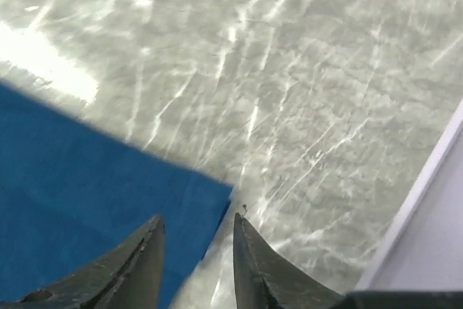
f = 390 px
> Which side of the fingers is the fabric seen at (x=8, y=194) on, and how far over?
11.9 centimeters to the left
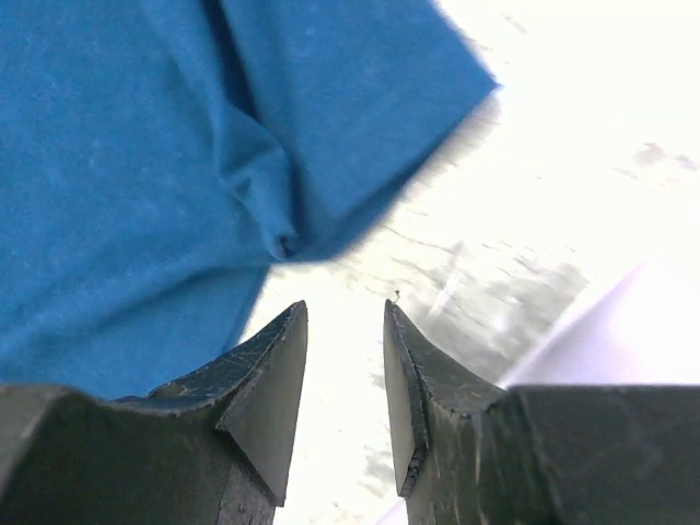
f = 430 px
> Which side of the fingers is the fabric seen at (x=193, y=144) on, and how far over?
6.3 centimeters to the left
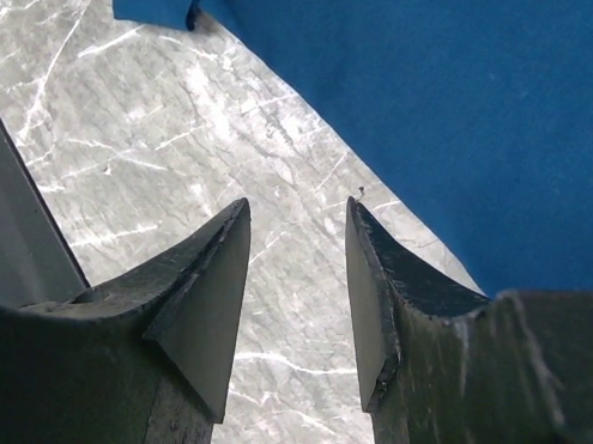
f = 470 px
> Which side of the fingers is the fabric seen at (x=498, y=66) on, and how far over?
8.7 centimeters to the right
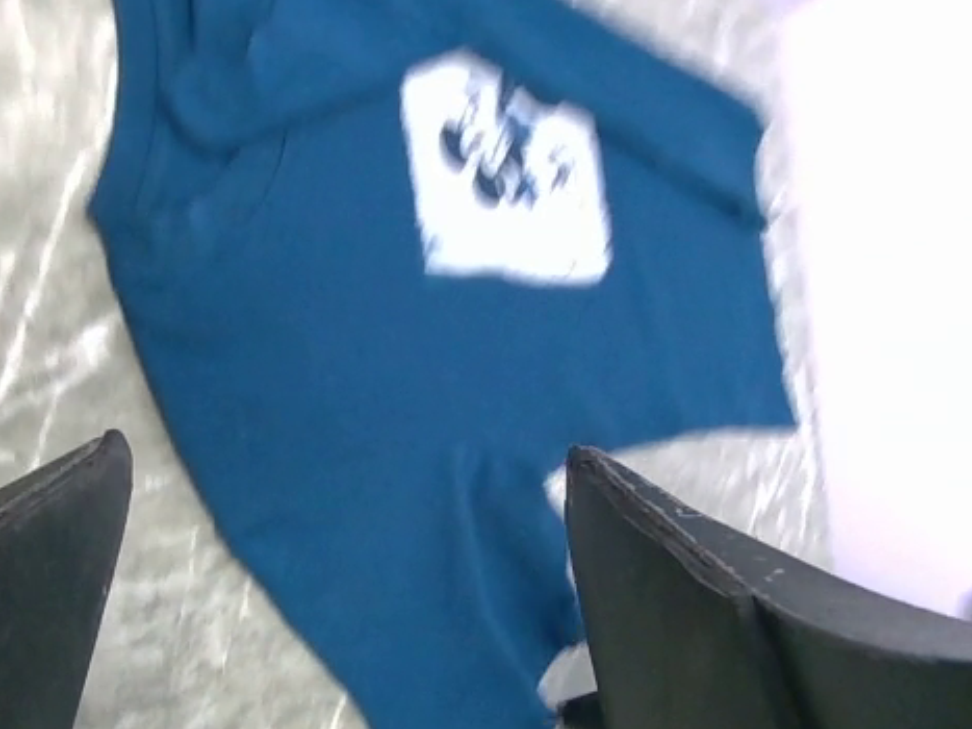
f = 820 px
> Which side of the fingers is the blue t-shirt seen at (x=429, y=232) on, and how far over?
3.1 centimeters to the right
